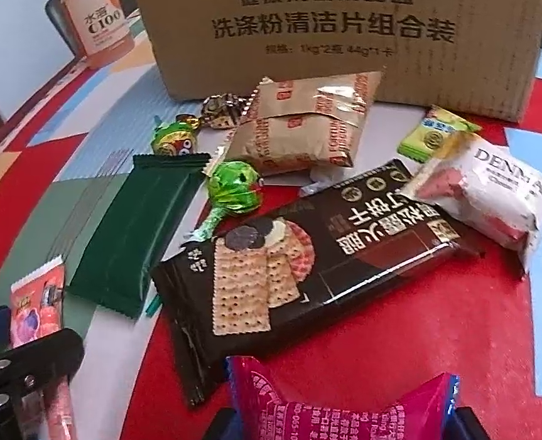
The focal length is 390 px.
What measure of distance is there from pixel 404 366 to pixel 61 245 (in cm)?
19.7

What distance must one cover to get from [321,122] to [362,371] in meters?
0.104

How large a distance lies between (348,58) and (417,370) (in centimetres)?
16.7

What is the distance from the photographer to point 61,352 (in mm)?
140

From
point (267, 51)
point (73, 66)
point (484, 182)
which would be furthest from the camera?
point (73, 66)

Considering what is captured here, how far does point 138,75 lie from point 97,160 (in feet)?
0.438

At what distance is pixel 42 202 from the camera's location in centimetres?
24.7

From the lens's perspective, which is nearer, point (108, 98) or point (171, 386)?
point (171, 386)

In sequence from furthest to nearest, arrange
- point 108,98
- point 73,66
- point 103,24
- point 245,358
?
point 73,66, point 103,24, point 108,98, point 245,358

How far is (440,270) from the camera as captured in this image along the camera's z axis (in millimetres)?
141

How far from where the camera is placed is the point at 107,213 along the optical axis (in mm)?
196

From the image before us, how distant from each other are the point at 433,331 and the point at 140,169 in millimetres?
173

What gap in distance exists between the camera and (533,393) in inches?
3.94

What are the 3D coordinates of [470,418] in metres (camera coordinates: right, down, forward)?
(0.053, 0.052, 0.083)

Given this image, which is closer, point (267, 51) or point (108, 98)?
point (267, 51)

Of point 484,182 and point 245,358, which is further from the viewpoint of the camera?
point 484,182

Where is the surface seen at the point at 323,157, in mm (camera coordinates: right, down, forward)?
(21, -26, 159)

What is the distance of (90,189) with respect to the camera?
23.5cm

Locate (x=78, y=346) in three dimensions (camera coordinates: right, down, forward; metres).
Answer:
(-0.087, 0.049, 0.150)

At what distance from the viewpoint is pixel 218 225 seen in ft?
0.584

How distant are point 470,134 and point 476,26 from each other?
0.064 meters

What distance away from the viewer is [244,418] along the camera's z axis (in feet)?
0.325

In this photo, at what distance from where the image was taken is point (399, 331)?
0.422 feet
